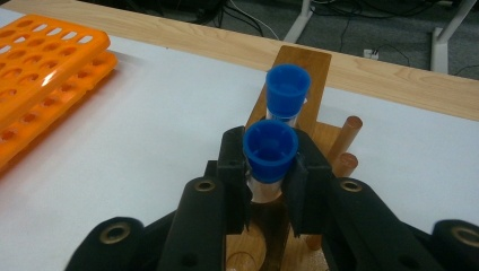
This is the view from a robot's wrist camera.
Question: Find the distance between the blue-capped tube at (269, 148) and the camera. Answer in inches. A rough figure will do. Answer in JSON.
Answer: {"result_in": 3}

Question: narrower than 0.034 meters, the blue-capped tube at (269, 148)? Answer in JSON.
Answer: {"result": true}

